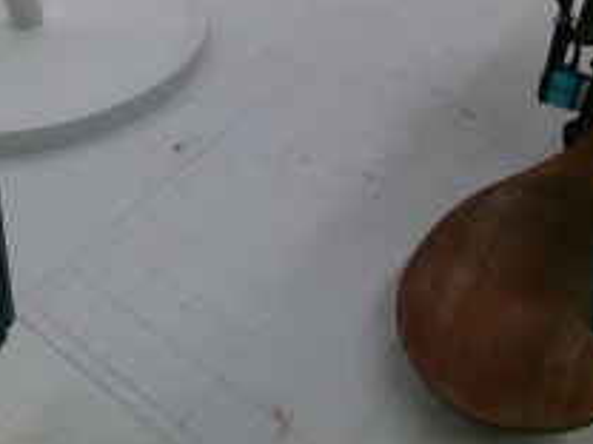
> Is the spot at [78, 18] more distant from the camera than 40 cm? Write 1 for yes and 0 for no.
0
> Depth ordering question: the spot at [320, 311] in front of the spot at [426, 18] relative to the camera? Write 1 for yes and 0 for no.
1
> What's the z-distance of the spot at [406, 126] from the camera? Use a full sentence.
Seen from the camera, the spot at [406, 126] lies at a depth of 30.8 cm.
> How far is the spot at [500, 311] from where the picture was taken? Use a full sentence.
From the viewpoint of this photo, the spot at [500, 311] is 20.7 cm away.
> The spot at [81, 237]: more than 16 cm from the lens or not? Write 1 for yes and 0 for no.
1
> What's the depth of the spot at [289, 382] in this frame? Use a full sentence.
The spot at [289, 382] appears at a camera distance of 20.9 cm.
